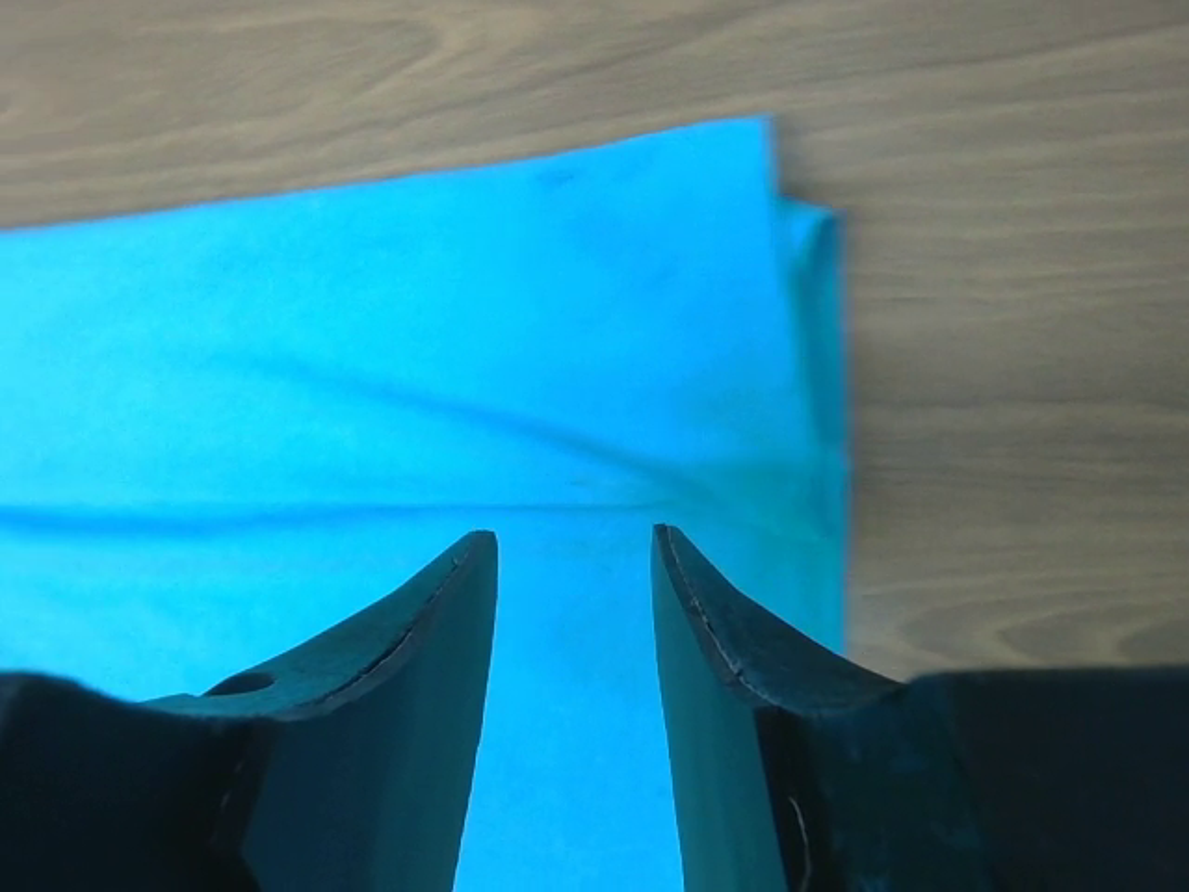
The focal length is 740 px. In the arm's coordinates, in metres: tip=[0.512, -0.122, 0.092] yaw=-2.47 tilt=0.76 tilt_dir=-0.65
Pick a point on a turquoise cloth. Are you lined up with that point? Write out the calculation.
Turquoise cloth: at (270, 398)
Spot straight below the gripper: (628, 492)
Gap right in the image: about -0.113 m
Gap up in the image: about 0.026 m
Image right, in the arm's axes = (cos(yaw), sin(yaw)) = (cos(-2.47), sin(-2.47)) = (-0.783, -0.622)
Image up, in the arm's axes = (-sin(yaw), cos(yaw)) = (0.622, -0.783)
Move = gap right * image right + gap up * image up = -0.113 * (-0.783, -0.622) + 0.026 * (0.622, -0.783) = (0.105, 0.050) m
Goal = tip + move = (0.512, -0.122) + (0.105, 0.050) = (0.617, -0.072) m
Length of the move = sqrt(0.105^2 + 0.050^2) = 0.116 m
Lined up (within 0.02 m)? 0.116 >= 0.02, so no
